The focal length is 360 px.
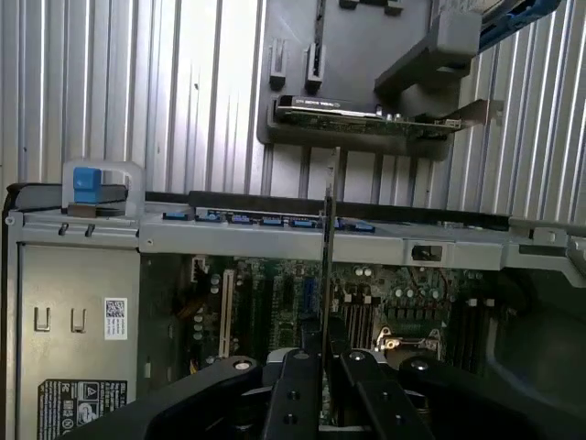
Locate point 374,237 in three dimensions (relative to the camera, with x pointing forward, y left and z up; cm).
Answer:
(21.9, -5.0, -0.8)

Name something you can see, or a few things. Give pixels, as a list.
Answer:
- ram [332, 276]

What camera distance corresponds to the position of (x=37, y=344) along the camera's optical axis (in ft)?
0.68

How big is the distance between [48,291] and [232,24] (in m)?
0.29

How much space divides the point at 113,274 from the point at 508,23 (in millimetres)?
317

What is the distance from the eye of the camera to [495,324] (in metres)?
0.39

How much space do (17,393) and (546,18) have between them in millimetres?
576

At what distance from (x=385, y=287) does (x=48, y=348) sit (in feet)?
0.98

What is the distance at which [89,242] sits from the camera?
7.96 inches

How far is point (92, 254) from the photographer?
20.5 cm

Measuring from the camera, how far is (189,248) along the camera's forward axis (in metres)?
0.21

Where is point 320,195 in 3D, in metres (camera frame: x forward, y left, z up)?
(0.385, -0.029, 0.030)

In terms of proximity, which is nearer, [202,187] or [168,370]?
[168,370]

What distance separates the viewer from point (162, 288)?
270 mm

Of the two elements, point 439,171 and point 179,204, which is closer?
point 179,204

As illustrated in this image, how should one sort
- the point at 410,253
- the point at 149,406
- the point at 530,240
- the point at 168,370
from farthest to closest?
the point at 168,370 → the point at 530,240 → the point at 410,253 → the point at 149,406

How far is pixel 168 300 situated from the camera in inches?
11.44

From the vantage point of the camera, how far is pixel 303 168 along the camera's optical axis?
37.9cm
